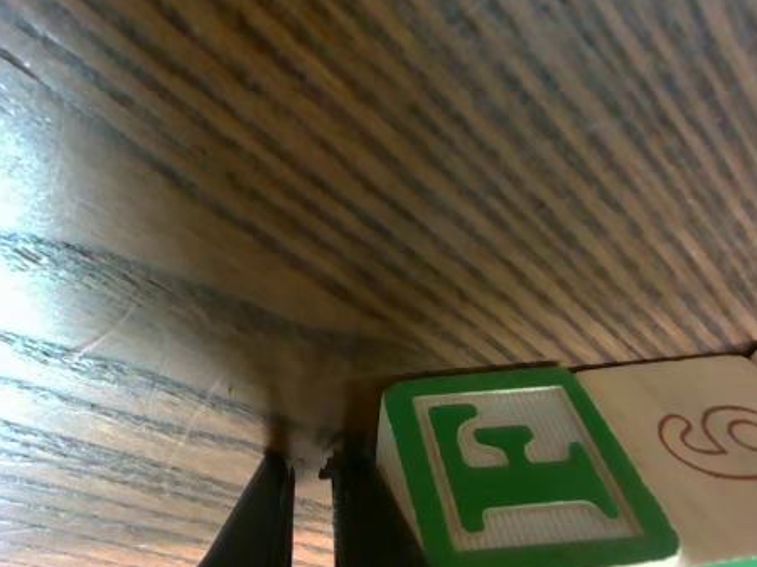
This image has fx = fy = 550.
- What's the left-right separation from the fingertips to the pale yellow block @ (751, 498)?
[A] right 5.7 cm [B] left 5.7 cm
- A
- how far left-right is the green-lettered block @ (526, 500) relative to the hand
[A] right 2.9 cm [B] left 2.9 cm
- A
